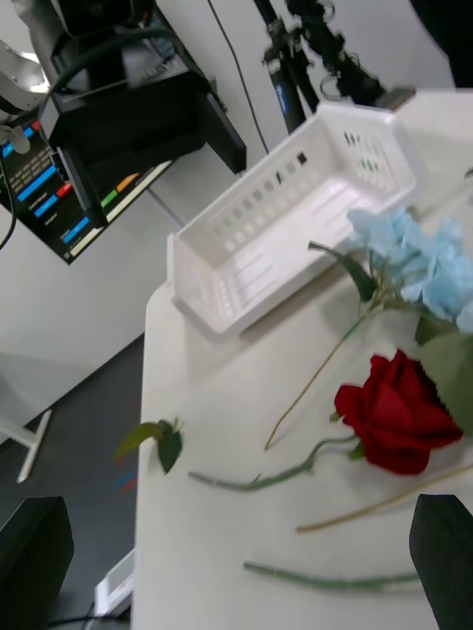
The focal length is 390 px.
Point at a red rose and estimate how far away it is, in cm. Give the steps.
Location: (398, 416)
Edges: (370, 374), (427, 464)
Size in the image = √((427 - 370)² + (464 - 374)²) = 107 px
Actual size ≈ 7.8 cm
Depth = focal length × actual size / size in the image = 390 × 7.8 / 107 = 28.4 cm
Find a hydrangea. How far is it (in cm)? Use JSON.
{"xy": [439, 274], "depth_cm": 32.4}
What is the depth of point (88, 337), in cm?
266.7
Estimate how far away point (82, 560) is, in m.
1.622
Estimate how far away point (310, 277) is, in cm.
51.6
